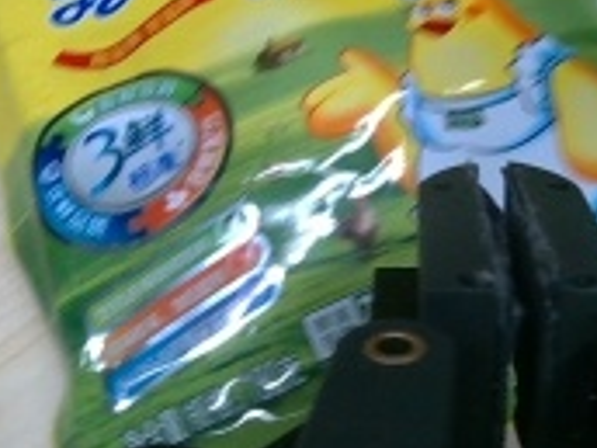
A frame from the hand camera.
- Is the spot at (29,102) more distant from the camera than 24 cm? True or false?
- false
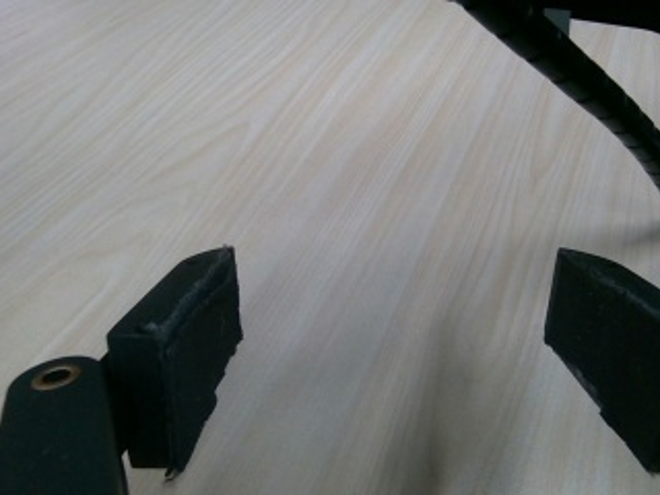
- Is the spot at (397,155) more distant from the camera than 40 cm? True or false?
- false
